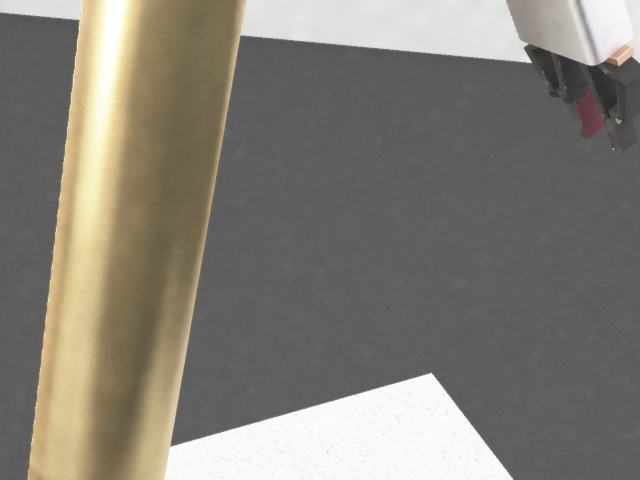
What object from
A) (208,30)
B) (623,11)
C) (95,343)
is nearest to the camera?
(208,30)

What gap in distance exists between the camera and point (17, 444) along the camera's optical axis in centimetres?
245.5

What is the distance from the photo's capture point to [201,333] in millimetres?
2706

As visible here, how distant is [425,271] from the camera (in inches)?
113.48

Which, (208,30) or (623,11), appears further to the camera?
(623,11)

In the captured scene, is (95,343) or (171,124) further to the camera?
(95,343)

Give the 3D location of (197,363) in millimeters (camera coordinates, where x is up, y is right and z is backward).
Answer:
(-221, -219, -2637)

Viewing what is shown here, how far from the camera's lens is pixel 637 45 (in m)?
3.517

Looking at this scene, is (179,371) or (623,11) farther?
(623,11)

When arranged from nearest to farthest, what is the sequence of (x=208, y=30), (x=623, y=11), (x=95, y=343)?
1. (x=208, y=30)
2. (x=95, y=343)
3. (x=623, y=11)

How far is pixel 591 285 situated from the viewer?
2.863m

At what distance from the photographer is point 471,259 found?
291.9 centimetres

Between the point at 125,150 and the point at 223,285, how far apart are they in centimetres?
210.8

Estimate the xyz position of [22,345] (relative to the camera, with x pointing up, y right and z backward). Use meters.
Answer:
(-0.191, -0.537, -2.662)

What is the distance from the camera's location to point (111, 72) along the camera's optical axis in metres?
0.708

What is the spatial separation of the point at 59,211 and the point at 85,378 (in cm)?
9.2

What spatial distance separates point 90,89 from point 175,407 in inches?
8.20

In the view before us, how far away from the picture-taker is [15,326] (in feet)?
8.873

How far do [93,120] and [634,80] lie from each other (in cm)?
39.6

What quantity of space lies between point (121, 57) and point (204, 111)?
0.167ft

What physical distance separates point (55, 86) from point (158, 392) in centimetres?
269.6

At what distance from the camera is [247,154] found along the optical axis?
3.205 meters

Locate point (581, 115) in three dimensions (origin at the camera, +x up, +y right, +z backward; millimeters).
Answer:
(87, 183, -1032)
